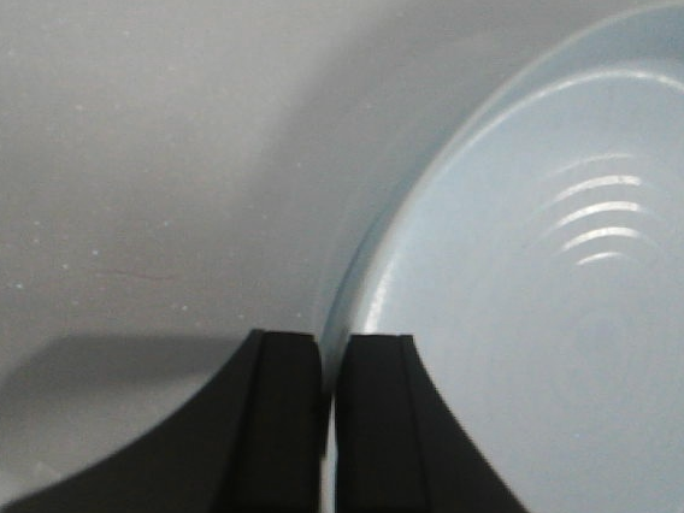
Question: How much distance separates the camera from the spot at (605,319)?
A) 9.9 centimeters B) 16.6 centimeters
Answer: B)

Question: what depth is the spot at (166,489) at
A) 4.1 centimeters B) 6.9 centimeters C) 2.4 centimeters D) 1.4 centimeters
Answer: B)

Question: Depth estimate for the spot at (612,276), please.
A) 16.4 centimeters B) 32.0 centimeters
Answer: A)

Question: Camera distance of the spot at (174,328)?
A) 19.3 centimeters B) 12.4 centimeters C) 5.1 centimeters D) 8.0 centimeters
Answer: B)

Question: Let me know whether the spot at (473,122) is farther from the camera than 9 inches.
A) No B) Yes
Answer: A)

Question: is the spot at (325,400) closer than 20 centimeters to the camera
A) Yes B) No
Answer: A)

